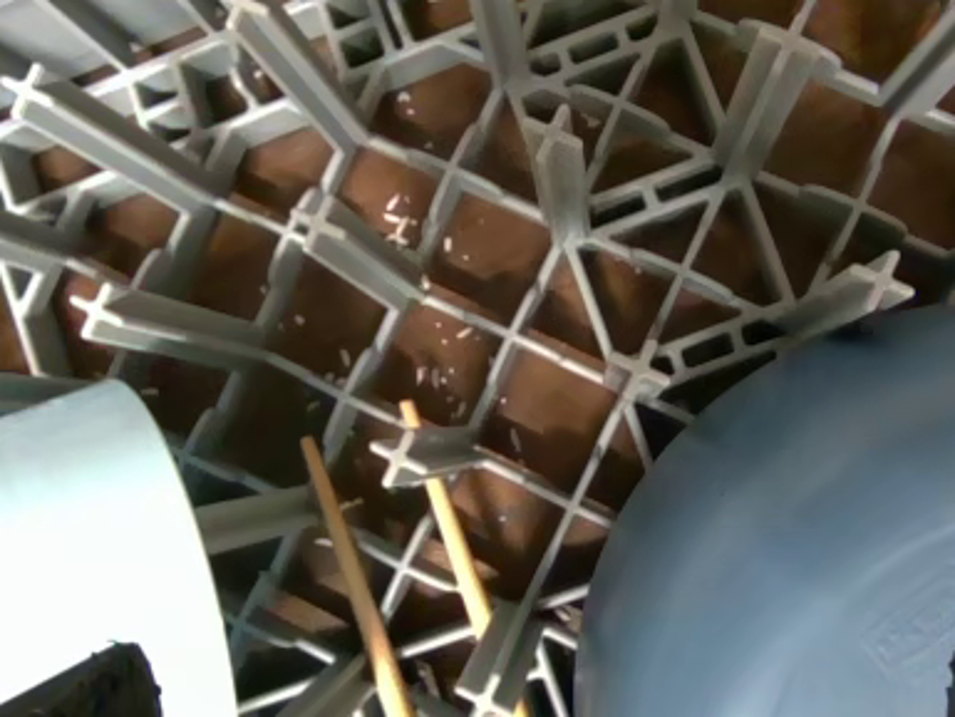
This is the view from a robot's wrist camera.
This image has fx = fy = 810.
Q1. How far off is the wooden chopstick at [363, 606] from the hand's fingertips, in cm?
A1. 15.5 centimetres.

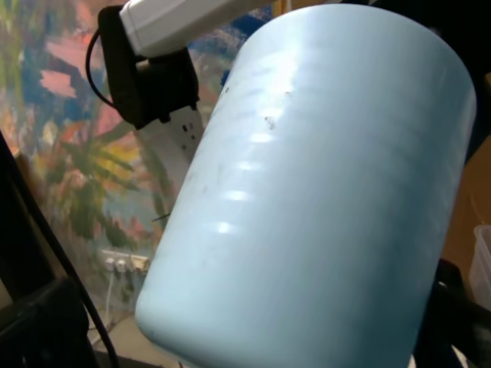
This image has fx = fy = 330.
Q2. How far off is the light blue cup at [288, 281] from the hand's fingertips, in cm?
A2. 4.3 centimetres.

